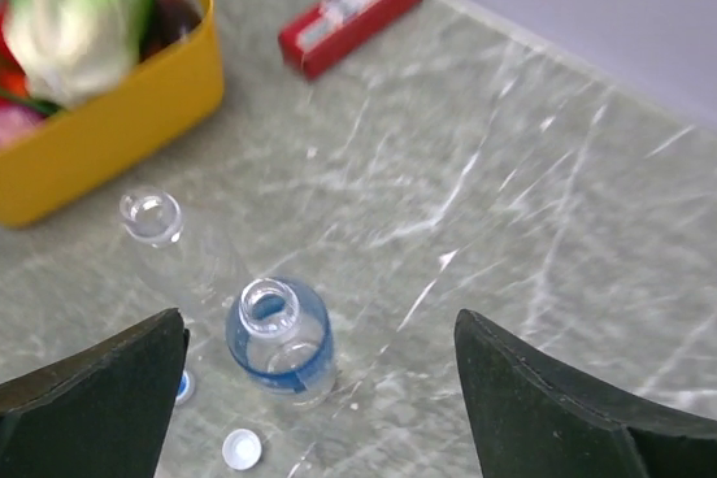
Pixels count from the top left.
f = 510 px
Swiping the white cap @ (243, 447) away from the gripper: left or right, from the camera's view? left
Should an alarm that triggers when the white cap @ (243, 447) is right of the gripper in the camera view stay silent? yes
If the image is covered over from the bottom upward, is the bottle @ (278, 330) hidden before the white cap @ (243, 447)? no
